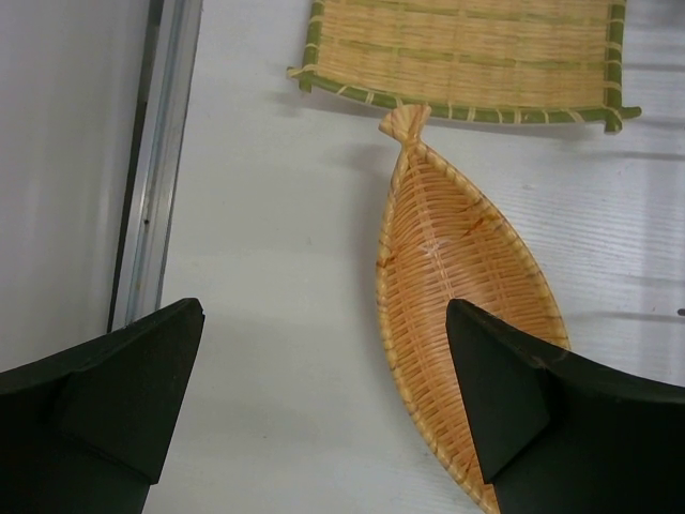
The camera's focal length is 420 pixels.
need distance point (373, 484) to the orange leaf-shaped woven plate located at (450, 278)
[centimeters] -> 14.8
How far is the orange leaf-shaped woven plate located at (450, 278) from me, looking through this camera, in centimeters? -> 27.8
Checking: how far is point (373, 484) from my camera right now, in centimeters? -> 28.1
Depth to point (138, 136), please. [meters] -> 0.364
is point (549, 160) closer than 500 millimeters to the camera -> Yes
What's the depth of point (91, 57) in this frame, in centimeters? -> 34.6
